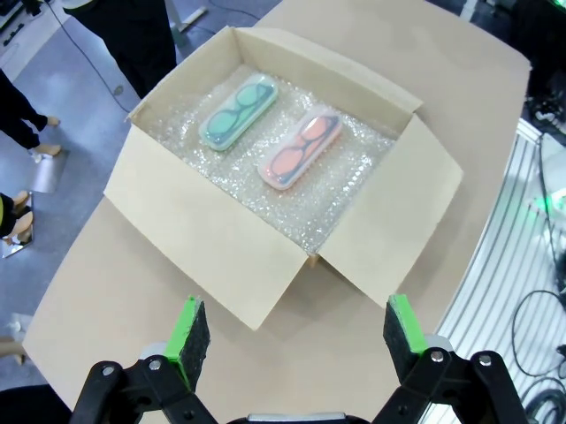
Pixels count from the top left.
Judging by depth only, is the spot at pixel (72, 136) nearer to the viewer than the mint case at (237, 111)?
No
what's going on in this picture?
a robot gripper with green-tipped fingers is over a tan table, facing an open cardboard box that has bubble wrap and a couple of colorful cases inside, with people standing in the background.
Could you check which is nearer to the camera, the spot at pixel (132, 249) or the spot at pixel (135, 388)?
The spot at pixel (135, 388)
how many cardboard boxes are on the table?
there's one cardboard box on the table.
